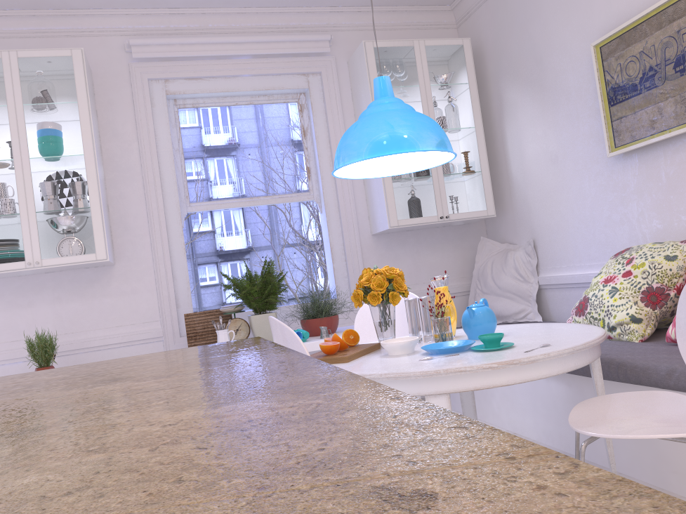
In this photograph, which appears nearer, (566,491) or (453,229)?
(566,491)

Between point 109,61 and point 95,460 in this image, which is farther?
point 109,61

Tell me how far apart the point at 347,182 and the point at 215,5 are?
60.2 inches

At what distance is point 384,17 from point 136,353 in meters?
3.04

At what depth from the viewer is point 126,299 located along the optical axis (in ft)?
13.5

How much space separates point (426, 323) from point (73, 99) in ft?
8.52

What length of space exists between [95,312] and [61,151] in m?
1.05

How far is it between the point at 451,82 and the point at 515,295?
1.57 metres

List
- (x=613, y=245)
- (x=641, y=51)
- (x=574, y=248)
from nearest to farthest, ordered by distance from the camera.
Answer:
1. (x=641, y=51)
2. (x=613, y=245)
3. (x=574, y=248)

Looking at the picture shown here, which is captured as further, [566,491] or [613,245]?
[613,245]

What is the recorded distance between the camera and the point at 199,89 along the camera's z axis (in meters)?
4.39

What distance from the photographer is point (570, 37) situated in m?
3.64

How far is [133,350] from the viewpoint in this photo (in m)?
4.11

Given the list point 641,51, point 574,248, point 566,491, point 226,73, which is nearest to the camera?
point 566,491

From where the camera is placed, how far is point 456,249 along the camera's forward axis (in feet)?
15.7

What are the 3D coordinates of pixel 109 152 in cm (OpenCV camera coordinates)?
(-156, -70, 416)

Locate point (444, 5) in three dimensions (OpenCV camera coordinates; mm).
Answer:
(782, -1942, 4815)

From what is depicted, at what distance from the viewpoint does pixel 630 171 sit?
10.8 feet

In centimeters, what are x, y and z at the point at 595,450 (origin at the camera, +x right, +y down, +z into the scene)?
(109, 83, 268)

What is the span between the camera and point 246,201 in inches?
178

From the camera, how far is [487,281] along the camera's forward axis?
14.6ft

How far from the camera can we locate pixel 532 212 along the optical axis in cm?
423

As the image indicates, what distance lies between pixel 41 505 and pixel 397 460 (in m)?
0.18
